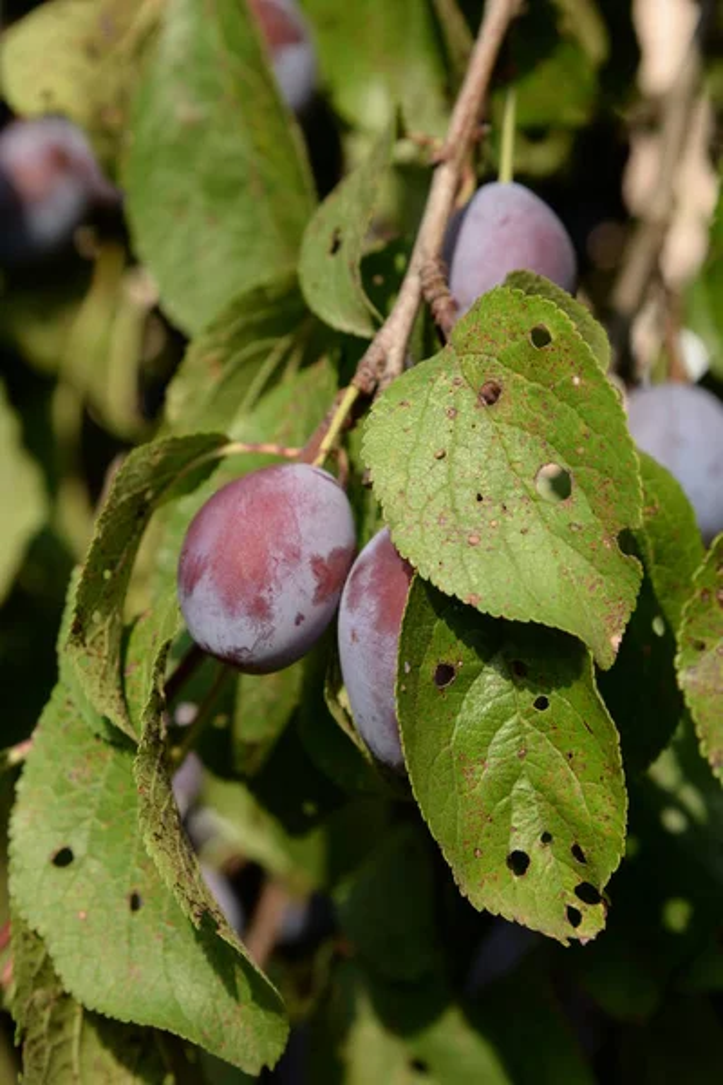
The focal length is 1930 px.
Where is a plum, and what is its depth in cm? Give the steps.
Position in the image: (375, 644)
Endpoints: (375, 536), (380, 760)
Size in the image = √((380 − 375)² + (760 − 536)²) = 224 px
True size ≈ 3.8 cm
Depth = focal length × true size / size in the image = 1930 × 3.8 / 224 = 32.7 cm
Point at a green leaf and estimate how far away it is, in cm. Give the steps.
Position in the image: (123, 903)
Endpoints: (29, 754), (246, 1069)
Size in the image = √((246 − 29)² + (1069 − 754)²) = 383 px
True size ≈ 7.1 cm
Depth = focal length × true size / size in the image = 1930 × 7.1 / 383 = 35.8 cm
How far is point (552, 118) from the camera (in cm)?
49.9
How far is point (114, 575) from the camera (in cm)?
35.5
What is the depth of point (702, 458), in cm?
41.8
